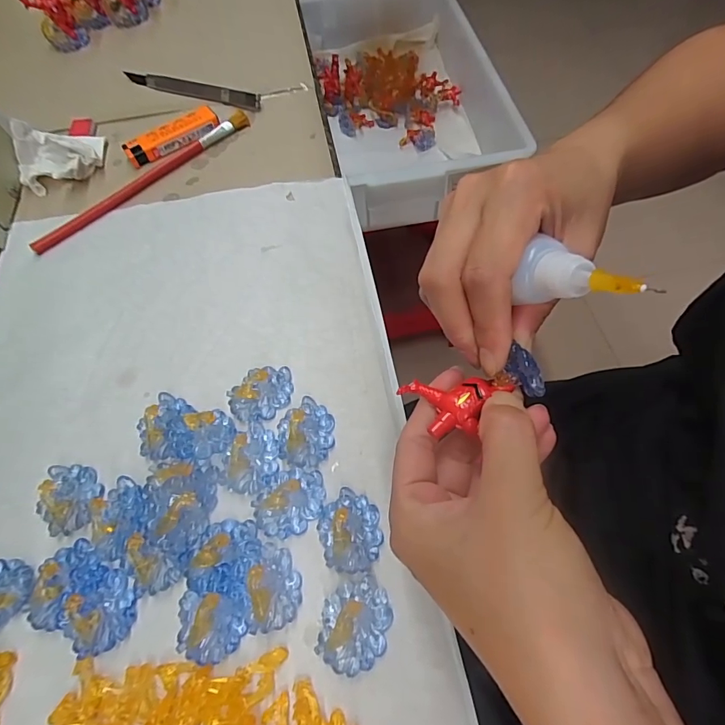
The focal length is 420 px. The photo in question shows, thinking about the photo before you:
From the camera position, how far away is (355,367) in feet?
0.825

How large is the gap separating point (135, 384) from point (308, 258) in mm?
136

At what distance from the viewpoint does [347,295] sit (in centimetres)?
27.7

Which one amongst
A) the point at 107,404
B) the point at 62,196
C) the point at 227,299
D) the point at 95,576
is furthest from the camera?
the point at 62,196

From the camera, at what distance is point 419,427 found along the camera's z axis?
18.4 cm

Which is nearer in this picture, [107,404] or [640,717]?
[640,717]

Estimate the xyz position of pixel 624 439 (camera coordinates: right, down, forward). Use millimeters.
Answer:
(159, 46, 255)

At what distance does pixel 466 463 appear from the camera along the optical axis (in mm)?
185

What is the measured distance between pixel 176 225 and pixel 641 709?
0.351 metres

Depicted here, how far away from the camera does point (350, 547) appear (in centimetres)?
20.4

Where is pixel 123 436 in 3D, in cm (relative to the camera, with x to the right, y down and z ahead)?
(-13.6, 4.2, 24.1)

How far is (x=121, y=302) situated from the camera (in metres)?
0.282

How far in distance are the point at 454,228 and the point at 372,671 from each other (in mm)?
191

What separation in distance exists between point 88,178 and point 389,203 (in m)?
0.333

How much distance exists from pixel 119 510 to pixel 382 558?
0.135 m

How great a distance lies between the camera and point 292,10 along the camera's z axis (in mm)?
460

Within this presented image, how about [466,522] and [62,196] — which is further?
[62,196]

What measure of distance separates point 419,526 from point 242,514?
109 mm

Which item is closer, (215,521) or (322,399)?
(215,521)

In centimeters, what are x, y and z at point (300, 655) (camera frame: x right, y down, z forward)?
(-2.8, 13.1, 18.9)

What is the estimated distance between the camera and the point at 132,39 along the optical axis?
463 mm

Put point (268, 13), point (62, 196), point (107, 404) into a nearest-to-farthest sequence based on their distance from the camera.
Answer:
point (107, 404), point (62, 196), point (268, 13)

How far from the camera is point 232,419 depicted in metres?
0.239
